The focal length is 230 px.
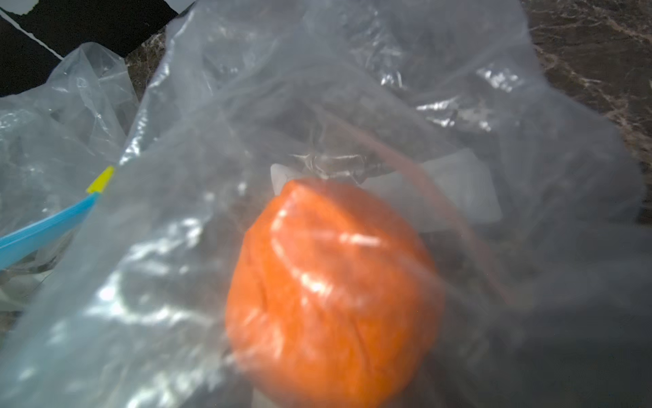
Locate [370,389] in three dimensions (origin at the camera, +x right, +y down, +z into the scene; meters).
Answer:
(0.015, 0.055, 0.074)

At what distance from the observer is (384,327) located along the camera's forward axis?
0.258ft

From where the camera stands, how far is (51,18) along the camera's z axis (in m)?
0.296

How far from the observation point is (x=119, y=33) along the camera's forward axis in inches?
13.44

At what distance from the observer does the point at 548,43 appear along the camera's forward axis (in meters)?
0.164

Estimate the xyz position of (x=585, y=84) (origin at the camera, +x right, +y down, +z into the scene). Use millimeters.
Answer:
(169, -75, 146)

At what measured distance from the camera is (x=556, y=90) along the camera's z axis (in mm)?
149

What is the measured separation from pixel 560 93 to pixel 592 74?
0.077 ft

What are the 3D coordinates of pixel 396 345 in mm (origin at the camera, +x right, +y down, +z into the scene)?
(24, 42, 76)

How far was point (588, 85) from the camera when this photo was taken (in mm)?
146

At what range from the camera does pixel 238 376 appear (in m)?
0.089

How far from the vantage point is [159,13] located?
1.164 ft

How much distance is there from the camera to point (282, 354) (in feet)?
0.257
